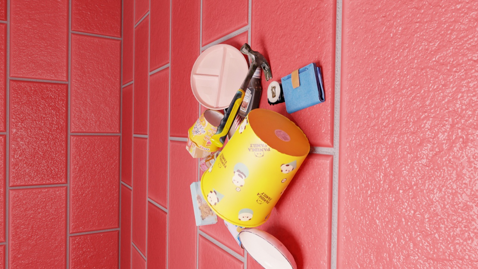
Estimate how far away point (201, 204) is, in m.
1.355
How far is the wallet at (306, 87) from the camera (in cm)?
90.5
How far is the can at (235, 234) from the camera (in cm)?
116.4
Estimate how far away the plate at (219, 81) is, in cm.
120.1
